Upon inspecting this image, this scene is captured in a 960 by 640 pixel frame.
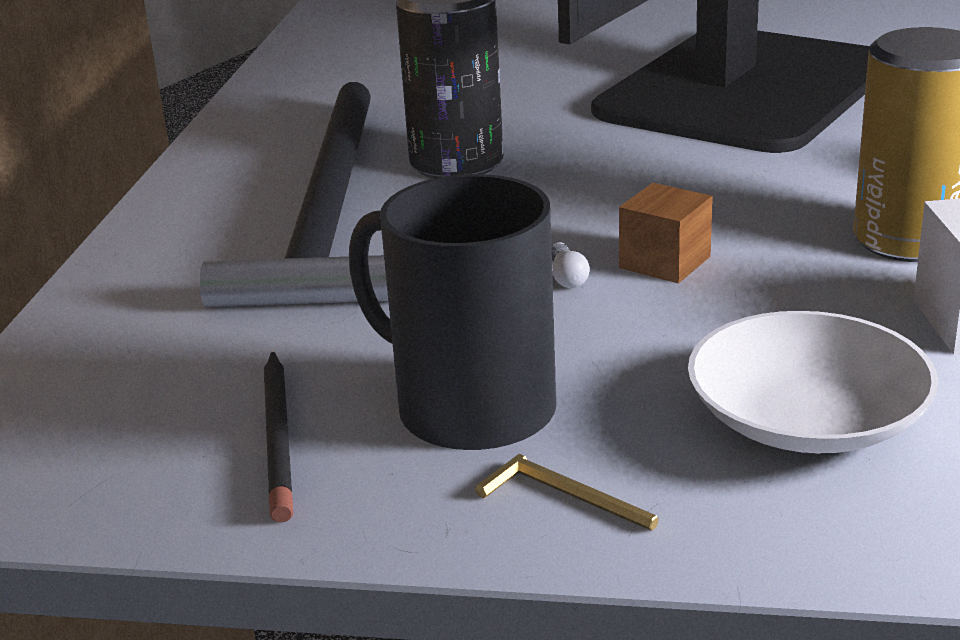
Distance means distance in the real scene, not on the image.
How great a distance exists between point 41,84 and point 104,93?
0.417 feet

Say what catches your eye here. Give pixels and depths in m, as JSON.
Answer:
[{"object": "hex key", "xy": [567, 488], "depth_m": 0.627}, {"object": "bulb", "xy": [568, 266], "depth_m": 0.790}]

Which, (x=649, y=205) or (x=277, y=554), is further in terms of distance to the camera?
(x=649, y=205)

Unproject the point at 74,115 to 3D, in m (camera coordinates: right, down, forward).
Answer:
(-0.367, -0.185, 1.257)

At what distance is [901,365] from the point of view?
0.679 m

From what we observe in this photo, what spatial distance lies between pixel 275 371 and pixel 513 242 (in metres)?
0.168

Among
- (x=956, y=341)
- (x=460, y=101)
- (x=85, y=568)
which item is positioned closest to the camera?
(x=85, y=568)

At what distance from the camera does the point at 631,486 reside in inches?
24.94

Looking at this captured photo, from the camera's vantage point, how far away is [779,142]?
3.129 feet

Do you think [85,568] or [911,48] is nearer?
[85,568]

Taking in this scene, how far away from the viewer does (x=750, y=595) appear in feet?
1.853

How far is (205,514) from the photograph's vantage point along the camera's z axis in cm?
63.2

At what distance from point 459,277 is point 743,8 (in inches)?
20.33

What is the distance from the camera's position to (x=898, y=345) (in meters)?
0.683

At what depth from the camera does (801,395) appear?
0.684 m

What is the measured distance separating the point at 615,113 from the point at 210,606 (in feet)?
1.778

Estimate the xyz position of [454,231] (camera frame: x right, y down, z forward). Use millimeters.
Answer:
(-13, -44, 692)

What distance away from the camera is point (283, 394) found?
2.306 feet
